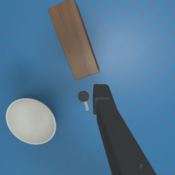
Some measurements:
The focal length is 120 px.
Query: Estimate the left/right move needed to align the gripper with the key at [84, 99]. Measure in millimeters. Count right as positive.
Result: +38
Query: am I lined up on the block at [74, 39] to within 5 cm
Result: yes
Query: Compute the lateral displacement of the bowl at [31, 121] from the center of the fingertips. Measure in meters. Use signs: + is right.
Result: -0.085
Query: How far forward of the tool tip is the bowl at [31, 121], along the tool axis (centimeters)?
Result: 9.2
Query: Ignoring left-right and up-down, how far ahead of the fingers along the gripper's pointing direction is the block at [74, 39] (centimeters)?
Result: 11.0
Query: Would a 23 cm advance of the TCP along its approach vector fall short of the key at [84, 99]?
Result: no
